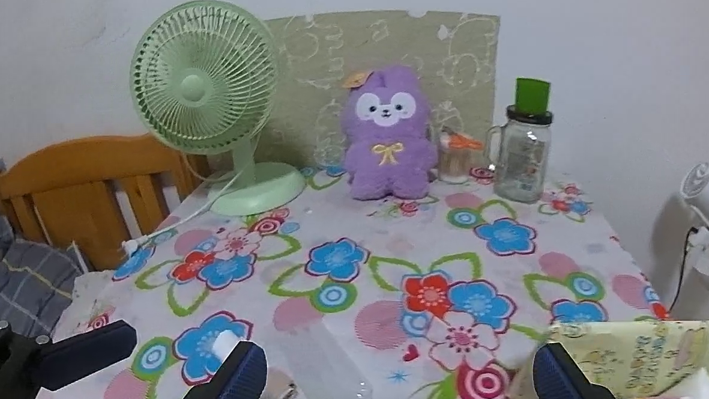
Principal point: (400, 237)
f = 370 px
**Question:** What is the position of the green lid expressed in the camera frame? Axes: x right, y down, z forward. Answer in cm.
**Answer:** (19.0, -21.4, 47.3)

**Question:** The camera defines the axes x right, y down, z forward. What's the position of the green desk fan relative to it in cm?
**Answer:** (-23.9, -19.5, 38.0)

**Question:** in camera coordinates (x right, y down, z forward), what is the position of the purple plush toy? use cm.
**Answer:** (-1.6, -16.3, 52.8)

